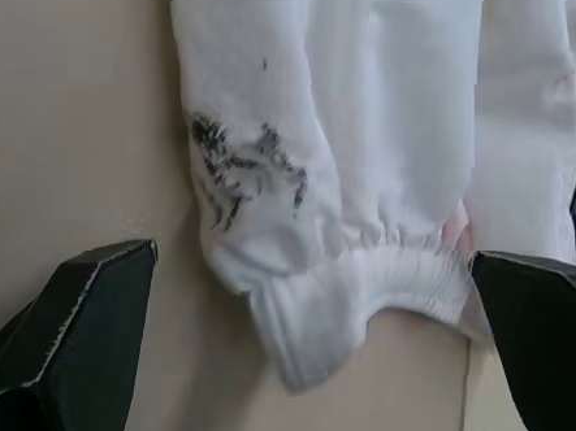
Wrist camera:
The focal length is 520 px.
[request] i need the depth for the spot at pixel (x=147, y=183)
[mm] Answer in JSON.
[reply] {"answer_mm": 103}
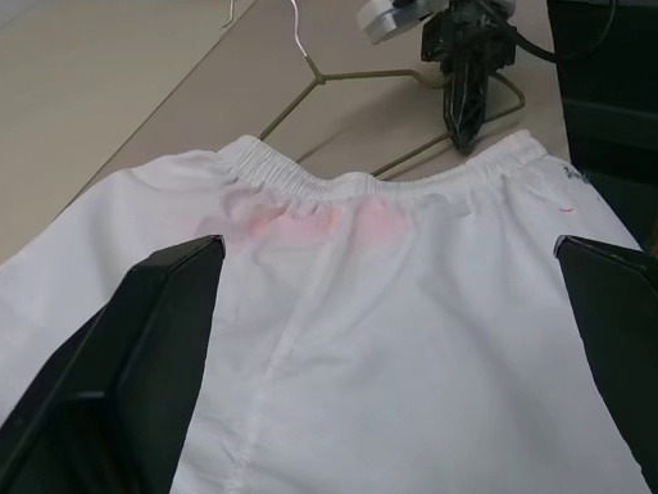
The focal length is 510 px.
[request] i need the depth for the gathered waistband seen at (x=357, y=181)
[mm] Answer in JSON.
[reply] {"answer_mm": 352}
